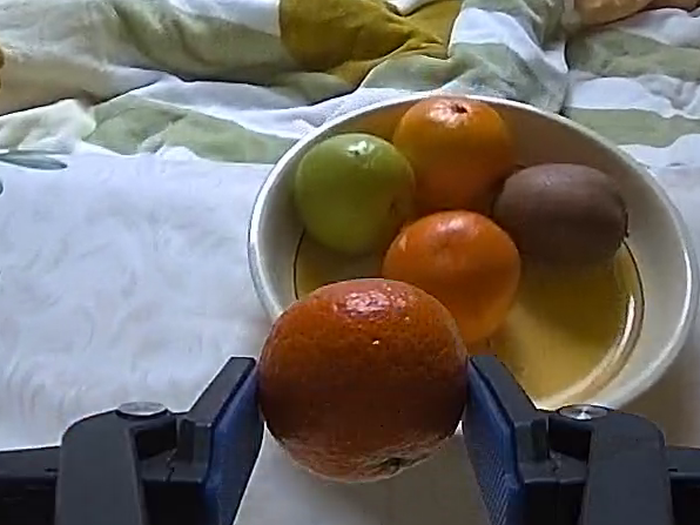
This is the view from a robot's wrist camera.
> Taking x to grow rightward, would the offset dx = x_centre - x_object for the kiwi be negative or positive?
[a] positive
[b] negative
[b]
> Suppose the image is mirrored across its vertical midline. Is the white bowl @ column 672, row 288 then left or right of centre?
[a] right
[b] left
[b]
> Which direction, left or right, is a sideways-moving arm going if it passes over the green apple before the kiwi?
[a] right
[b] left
[a]
